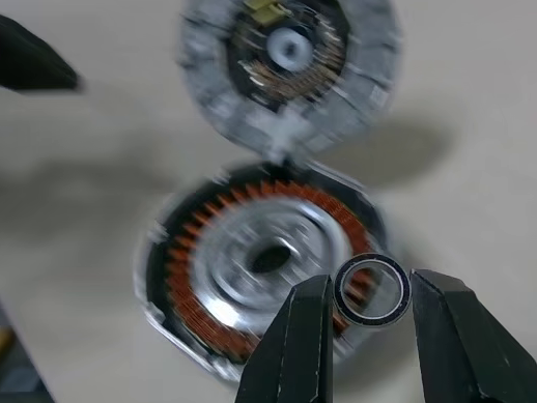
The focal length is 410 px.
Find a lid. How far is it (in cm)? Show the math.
Pixel: (290, 72)
Edges: (185, 77), (394, 77)
Span in pixels = 394 - 185 = 209 px
Real span ~ 8.9 cm
Depth = focal length * real span / span in pixels = 410 * 8.9 / 209 = 17.5 cm
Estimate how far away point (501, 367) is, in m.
0.067
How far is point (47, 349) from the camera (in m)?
0.160
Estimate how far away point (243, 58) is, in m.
0.173
